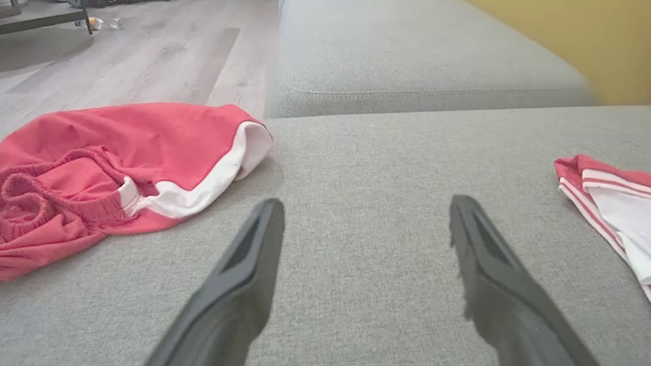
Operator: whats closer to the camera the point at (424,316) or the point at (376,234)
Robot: point at (424,316)
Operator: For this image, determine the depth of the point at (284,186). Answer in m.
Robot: 0.352
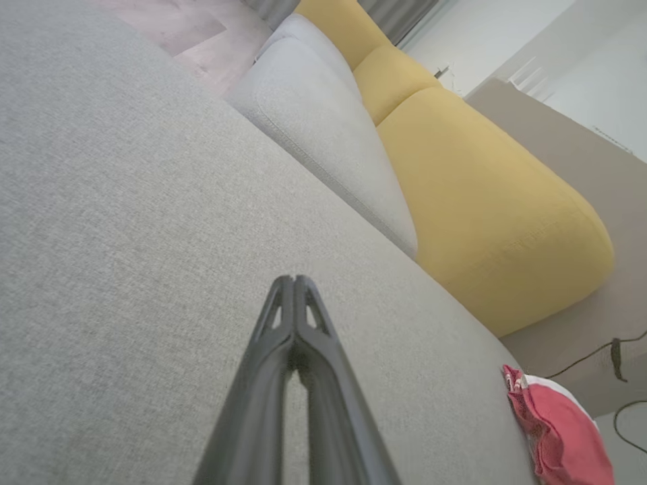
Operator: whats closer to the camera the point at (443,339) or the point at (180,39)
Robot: point at (443,339)
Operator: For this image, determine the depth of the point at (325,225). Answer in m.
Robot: 0.386
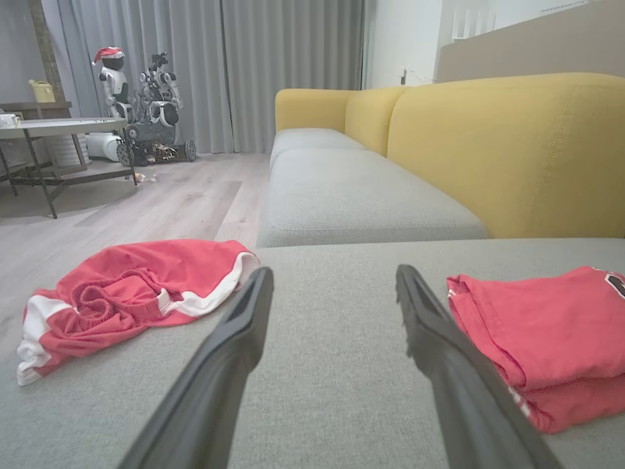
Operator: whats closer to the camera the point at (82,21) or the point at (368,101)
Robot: point at (368,101)
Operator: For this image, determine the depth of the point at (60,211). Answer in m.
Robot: 1.834
